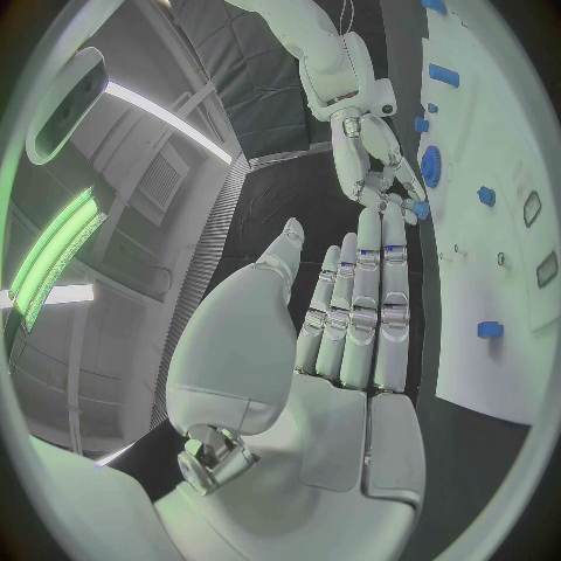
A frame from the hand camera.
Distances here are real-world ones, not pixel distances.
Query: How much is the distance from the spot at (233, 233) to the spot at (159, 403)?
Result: 154.0 cm
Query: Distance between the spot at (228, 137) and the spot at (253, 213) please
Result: 188.5 cm
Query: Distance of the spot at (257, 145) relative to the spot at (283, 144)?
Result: 23.1 cm
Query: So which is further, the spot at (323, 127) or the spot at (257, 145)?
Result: The spot at (257, 145)
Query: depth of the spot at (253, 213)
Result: 119.5 cm
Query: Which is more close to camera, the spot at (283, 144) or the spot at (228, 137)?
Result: The spot at (283, 144)
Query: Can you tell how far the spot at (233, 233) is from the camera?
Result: 124.7 cm
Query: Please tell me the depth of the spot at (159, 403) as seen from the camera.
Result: 111.6 cm
